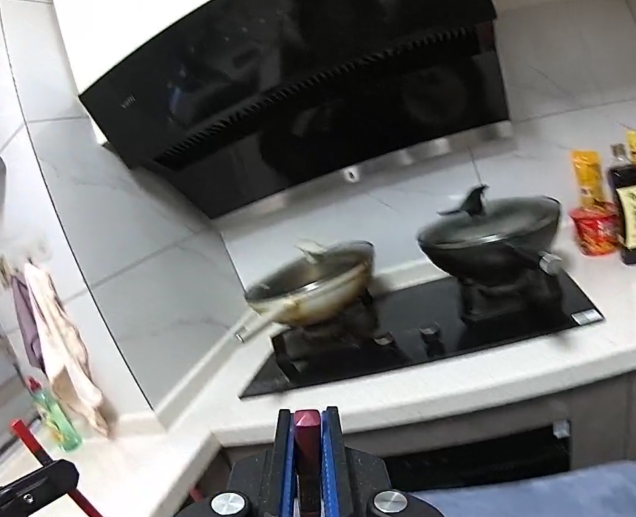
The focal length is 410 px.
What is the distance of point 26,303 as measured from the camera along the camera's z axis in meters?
0.79

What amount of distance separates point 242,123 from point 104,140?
1.133 feet

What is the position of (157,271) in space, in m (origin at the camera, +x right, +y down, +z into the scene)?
(-0.397, 0.024, 0.972)

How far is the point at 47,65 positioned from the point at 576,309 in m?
1.27

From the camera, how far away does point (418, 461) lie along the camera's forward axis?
0.67 m

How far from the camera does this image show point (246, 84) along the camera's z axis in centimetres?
80.1

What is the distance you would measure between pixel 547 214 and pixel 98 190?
957 millimetres

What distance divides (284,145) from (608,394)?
2.961 ft

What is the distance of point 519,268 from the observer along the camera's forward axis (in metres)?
0.74

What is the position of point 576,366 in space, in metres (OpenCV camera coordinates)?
(0.404, 0.152, 0.535)

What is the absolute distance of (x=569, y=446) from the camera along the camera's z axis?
587mm

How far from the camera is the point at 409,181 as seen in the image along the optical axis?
111.0 cm

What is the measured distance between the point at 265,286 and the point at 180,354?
27.2 cm

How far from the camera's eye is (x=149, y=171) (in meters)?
1.05

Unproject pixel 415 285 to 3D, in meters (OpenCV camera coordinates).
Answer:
(0.268, 0.070, 1.111)

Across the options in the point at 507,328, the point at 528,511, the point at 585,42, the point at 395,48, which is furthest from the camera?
the point at 585,42

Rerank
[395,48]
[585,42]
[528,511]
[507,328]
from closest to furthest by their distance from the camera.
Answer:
[528,511] < [507,328] < [395,48] < [585,42]

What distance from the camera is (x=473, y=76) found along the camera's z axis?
846 millimetres

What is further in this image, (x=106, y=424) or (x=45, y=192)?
(x=106, y=424)

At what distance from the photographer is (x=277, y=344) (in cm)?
95.0

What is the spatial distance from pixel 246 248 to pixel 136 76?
2.151ft

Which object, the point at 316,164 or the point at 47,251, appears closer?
the point at 47,251

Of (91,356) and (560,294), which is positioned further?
(91,356)
